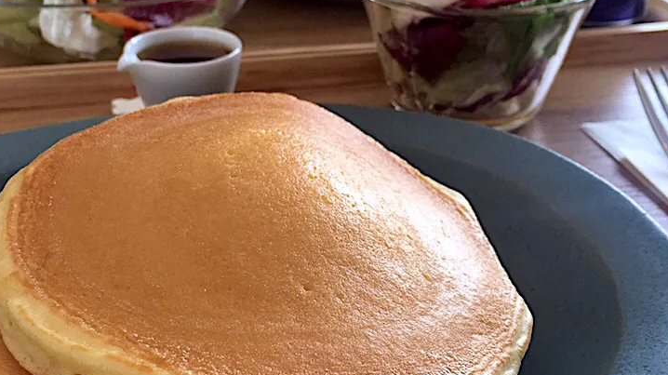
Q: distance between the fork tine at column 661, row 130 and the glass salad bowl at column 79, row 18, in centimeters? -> It's about 25.7 cm.
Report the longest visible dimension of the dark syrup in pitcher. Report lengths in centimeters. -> Best guess, 3.7 cm.
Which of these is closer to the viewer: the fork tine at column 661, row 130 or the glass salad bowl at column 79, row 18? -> Pretty sure it's the fork tine.
